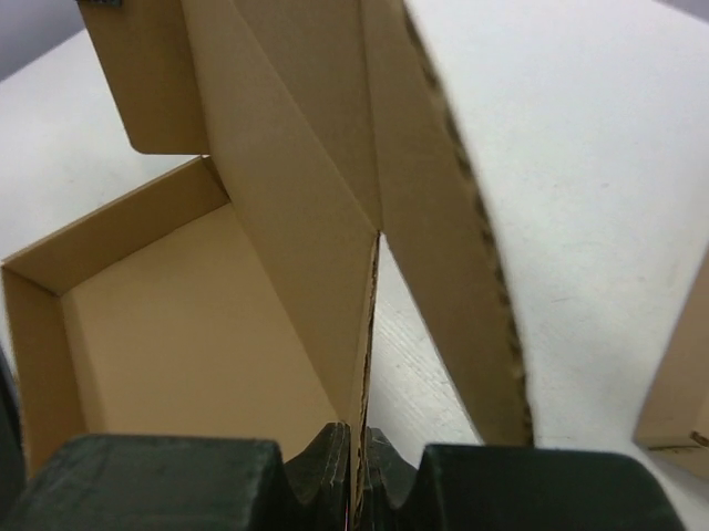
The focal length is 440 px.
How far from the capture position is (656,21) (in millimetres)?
426

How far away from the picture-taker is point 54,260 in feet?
1.150

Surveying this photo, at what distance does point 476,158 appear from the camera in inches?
15.30

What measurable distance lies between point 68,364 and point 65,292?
0.244 ft

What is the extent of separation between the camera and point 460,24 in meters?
0.465

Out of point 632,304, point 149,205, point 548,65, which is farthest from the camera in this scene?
point 548,65

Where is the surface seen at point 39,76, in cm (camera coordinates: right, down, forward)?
(-38.8, -23.3, 53.5)

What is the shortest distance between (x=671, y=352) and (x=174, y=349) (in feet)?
1.154

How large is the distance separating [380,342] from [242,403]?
110 millimetres

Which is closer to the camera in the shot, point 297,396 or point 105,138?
point 297,396

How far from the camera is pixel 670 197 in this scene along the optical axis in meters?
0.345

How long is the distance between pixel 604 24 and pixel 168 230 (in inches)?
18.64

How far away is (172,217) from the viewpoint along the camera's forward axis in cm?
38.7

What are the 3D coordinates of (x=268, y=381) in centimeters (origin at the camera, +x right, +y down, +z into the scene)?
(-6.1, 8.6, 31.9)

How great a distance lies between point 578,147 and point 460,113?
11.0 cm

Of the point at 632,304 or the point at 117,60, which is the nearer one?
the point at 117,60

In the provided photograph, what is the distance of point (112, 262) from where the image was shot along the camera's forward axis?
390 millimetres

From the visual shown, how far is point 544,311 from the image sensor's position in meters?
0.321

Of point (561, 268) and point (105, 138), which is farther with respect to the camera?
point (105, 138)

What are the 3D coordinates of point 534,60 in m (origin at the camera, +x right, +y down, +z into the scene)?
(0.181, -0.202, 0.429)

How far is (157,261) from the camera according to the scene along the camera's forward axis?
1.274ft

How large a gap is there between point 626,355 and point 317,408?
218mm

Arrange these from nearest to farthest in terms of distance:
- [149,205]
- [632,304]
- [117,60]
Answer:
[117,60] < [632,304] < [149,205]
